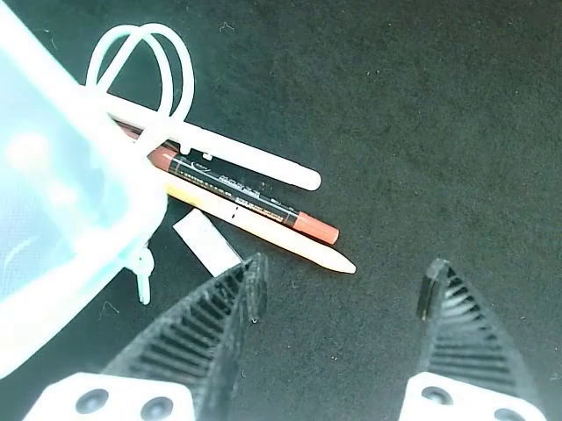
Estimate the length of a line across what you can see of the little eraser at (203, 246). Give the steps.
Physical span ≈ 1.7 cm
Edge pixels: (195, 254), (220, 233)
Apparent span = √((220 - 195)² + (254 - 233)²) = 33 px
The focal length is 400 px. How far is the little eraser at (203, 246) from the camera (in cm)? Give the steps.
Depth = focal length × physical span / apparent span = 400 × 1.7 / 33 = 20.6 cm
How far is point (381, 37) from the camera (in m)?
0.254
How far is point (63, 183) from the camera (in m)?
0.221
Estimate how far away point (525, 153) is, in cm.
25.5
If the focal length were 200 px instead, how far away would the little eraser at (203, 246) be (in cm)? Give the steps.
Depth = focal length × physical span / apparent span = 200 × 1.7 / 33 = 10.3 cm
